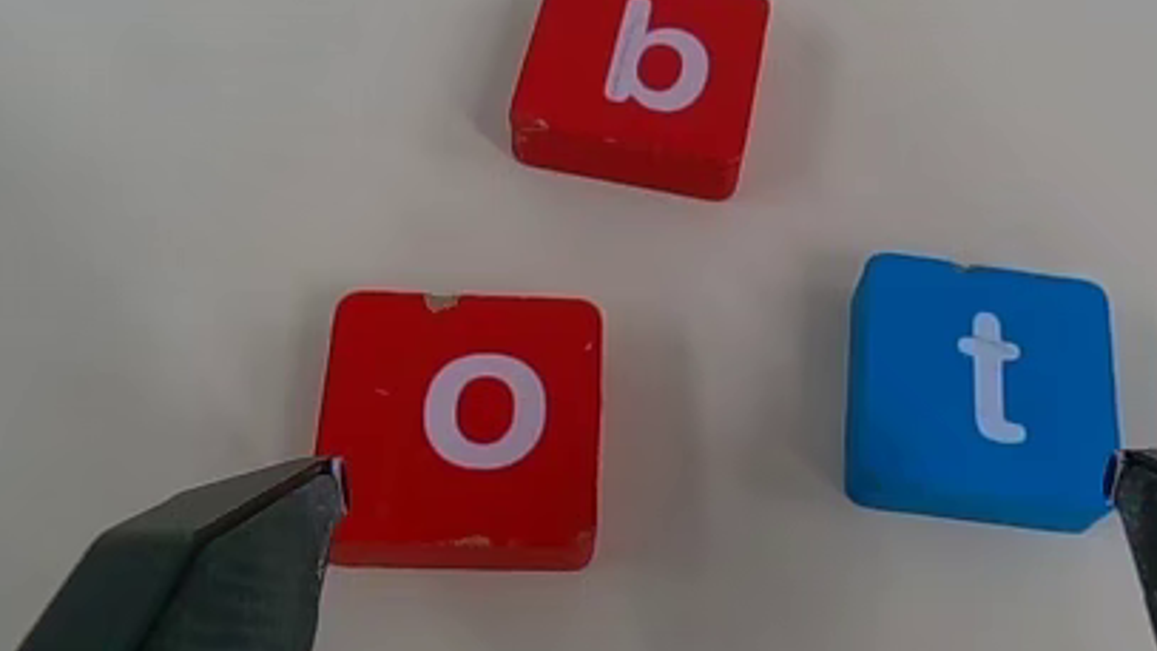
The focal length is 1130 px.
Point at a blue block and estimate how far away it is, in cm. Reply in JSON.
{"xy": [982, 405], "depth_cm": 14.0}
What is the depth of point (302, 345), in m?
0.145
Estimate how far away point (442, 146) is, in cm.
16.0
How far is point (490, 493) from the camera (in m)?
0.130
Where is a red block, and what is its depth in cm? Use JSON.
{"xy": [646, 61], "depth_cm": 16.0}
